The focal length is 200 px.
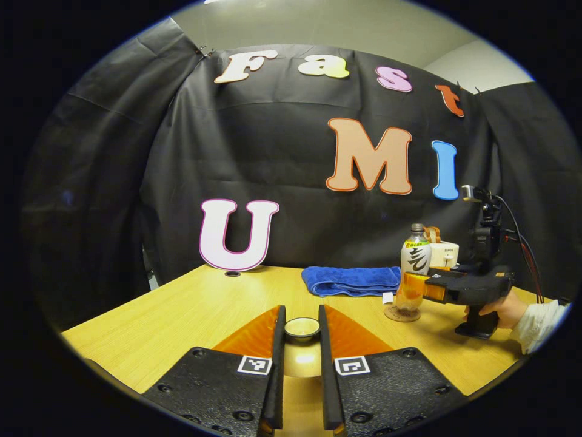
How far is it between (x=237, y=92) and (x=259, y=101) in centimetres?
13.6

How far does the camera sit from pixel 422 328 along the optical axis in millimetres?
255

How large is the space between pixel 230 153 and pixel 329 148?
385mm

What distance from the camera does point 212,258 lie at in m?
0.660

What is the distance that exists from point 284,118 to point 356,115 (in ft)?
0.970

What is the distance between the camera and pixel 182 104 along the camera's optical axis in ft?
2.070

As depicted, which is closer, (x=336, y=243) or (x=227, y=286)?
(x=227, y=286)

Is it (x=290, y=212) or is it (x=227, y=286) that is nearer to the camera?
(x=227, y=286)

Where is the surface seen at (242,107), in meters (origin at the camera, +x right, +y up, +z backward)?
(-0.215, 0.534, -0.685)

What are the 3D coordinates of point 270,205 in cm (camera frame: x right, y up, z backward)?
(-7.7, 5.4, -70.8)

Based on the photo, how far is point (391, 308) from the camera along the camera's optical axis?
1.172ft

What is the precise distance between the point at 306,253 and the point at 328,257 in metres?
0.086

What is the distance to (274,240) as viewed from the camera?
0.712 metres

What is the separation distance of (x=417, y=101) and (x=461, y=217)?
2.152 ft

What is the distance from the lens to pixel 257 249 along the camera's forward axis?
68.1 cm

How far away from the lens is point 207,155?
700mm

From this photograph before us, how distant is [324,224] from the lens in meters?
0.682

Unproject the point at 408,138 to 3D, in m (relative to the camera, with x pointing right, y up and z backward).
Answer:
(0.471, 0.378, -0.623)

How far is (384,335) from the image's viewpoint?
0.259m

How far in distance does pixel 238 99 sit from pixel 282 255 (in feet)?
2.563

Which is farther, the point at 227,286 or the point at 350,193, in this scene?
the point at 350,193
